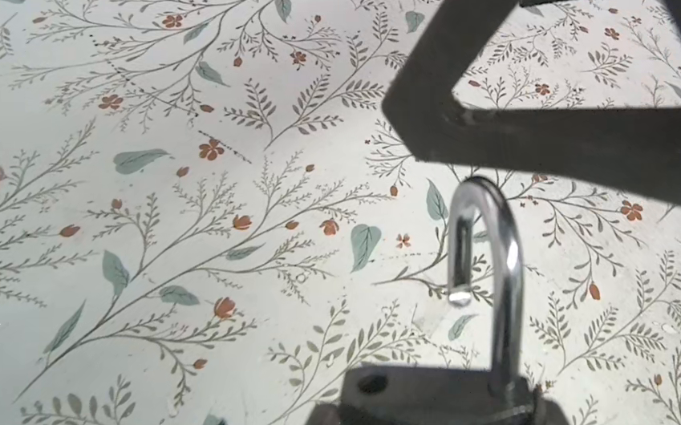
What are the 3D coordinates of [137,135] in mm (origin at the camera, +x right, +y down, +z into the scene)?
(-136, -53, 404)

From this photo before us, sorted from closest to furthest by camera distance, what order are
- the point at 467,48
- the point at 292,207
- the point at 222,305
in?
the point at 467,48 → the point at 222,305 → the point at 292,207

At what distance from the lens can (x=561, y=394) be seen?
32.0 centimetres

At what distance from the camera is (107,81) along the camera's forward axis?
0.427m

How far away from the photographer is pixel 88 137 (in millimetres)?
401

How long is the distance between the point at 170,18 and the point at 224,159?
15.0cm

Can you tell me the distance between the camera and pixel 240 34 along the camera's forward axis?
461 mm

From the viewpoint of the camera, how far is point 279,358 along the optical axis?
33.0 cm

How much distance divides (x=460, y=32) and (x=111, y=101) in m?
0.383

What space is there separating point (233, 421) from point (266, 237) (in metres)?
0.101

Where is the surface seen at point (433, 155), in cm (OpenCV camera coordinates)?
(1.9, -1.1, 10.8)

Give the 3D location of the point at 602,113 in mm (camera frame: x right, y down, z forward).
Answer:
(45, -16, 85)

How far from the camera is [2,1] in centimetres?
46.4

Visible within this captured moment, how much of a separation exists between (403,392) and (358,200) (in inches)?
11.42

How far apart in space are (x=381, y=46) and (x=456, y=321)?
23.8 cm

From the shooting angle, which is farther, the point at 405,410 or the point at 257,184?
the point at 257,184

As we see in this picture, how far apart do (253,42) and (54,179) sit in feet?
0.561

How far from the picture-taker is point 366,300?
34.7cm

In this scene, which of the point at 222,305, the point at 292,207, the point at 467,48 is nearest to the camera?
the point at 467,48

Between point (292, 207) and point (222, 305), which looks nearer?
point (222, 305)

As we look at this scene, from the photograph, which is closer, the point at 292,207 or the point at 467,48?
the point at 467,48

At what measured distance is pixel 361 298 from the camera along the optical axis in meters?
0.348

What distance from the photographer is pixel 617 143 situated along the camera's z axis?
0.079 m
